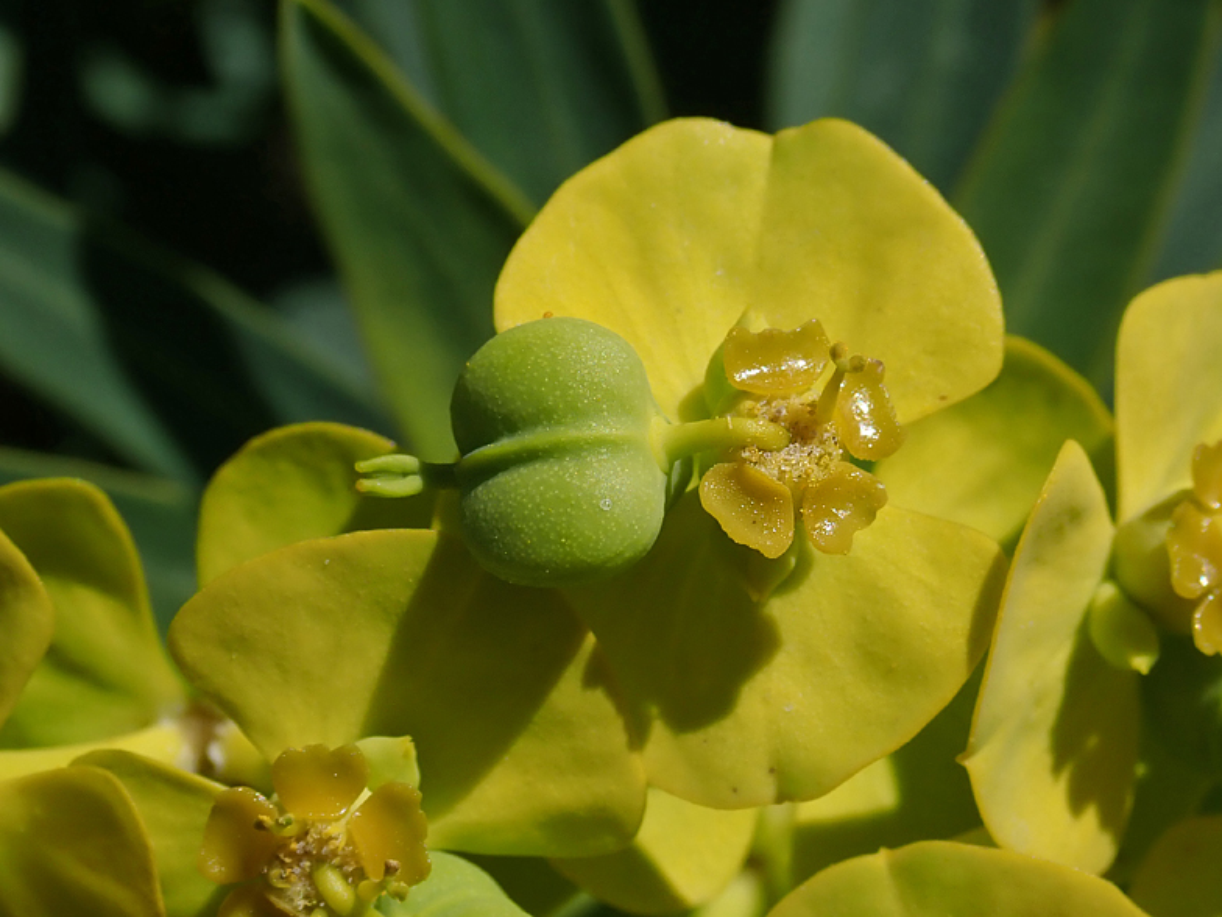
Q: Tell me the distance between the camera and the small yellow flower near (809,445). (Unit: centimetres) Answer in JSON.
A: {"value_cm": 4.0}
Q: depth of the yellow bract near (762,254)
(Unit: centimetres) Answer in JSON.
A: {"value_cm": 4.3}
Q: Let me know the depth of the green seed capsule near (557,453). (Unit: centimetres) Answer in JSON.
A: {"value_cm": 3.8}
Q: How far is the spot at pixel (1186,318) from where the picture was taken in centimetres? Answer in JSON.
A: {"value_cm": 4.4}
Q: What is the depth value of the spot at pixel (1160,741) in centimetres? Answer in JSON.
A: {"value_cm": 4.5}
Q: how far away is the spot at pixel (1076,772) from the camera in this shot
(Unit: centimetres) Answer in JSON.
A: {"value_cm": 4.4}
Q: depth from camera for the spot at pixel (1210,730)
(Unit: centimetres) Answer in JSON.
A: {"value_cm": 4.4}
